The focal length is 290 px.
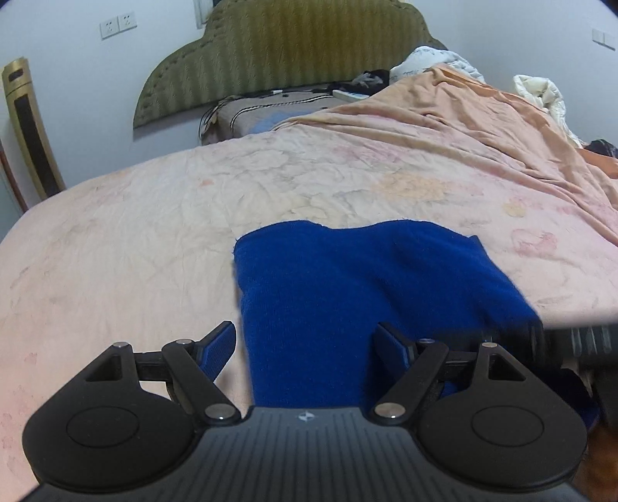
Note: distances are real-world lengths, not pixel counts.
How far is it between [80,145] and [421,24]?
2094 mm

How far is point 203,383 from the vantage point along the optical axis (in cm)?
6.9

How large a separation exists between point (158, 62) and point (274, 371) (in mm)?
1353

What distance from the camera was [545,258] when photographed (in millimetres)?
238

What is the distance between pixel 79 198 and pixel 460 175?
70.0 centimetres

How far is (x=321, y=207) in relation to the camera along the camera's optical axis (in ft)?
1.091

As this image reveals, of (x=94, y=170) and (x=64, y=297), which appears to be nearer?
(x=64, y=297)

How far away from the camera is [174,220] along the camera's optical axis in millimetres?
339

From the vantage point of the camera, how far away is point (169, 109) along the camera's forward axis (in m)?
1.061

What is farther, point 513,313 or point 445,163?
point 445,163

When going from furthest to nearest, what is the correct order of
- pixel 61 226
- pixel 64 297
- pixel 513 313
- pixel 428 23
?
pixel 428 23 → pixel 61 226 → pixel 64 297 → pixel 513 313

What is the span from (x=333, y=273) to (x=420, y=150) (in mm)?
359

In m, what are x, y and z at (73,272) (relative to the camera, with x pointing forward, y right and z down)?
(0.274, -0.295, 0.027)

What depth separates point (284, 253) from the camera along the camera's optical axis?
0.746ft

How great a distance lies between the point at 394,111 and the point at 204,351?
60.0cm

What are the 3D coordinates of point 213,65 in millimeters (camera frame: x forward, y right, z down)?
(1036, -409, -833)

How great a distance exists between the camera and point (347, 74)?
1.345 metres

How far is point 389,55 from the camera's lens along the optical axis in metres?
1.367

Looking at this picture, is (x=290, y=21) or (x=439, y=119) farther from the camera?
(x=290, y=21)

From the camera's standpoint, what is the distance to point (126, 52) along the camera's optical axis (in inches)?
32.60

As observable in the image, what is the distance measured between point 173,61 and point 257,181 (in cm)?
103.7

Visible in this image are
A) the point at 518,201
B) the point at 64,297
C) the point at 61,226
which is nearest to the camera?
the point at 64,297

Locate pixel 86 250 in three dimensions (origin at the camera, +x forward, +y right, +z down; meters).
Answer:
(0.306, -0.298, -0.001)
